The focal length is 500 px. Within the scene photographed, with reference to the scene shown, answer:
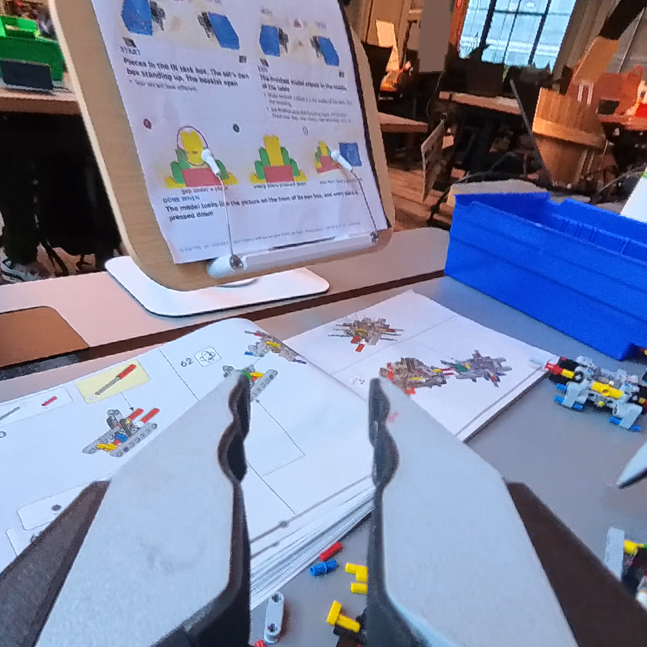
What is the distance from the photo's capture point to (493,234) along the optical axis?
0.654 meters

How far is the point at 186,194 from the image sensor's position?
1.407 feet

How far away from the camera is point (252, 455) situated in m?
0.311

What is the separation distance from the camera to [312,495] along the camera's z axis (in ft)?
0.936

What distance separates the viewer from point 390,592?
0.216ft

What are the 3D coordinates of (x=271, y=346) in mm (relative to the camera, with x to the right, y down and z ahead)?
(-41, 23, 398)

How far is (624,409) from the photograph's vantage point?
0.423 meters

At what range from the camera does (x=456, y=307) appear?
0.624m

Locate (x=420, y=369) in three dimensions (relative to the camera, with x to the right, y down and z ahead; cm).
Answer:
(8.8, 4.8, 45.8)

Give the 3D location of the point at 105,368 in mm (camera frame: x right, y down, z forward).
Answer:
(-160, 38, 361)

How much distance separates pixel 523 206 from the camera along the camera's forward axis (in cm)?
78.7

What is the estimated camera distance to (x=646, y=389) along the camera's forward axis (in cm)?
44.6
